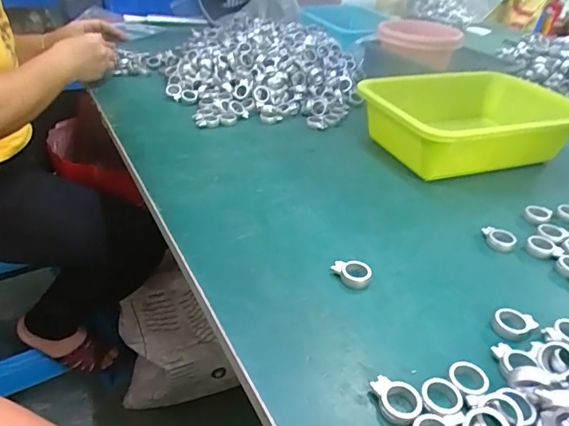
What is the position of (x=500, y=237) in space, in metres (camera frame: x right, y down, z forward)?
(0.216, 0.025, 0.445)

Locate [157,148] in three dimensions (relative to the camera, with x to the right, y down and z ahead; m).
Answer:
(-0.167, -0.084, 0.576)

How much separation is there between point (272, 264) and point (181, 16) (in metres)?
0.855

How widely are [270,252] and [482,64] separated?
61.3cm

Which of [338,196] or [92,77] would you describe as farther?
[92,77]

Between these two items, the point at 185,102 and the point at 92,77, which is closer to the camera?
the point at 185,102

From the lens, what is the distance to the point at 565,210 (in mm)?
490

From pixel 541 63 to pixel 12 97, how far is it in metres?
0.904

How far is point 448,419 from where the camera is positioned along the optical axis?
27.5 centimetres

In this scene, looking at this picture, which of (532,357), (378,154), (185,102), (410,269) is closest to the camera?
(532,357)

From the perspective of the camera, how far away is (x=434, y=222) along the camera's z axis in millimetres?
473

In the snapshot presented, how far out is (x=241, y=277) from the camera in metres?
0.385

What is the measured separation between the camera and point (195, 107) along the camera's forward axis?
681 mm

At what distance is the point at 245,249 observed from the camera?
1.364ft

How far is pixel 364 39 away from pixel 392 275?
61.5cm

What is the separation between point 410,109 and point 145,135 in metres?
0.385

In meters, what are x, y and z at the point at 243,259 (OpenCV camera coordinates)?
(-0.038, 0.043, 0.406)

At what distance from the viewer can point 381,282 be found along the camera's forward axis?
0.388 metres

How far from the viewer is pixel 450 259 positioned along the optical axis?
16.65 inches

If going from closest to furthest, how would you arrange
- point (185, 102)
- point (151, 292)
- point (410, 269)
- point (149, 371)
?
1. point (410, 269)
2. point (185, 102)
3. point (151, 292)
4. point (149, 371)

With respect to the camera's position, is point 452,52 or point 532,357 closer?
point 532,357

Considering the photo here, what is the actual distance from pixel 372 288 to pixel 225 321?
0.128 metres

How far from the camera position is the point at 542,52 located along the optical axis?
0.859 m
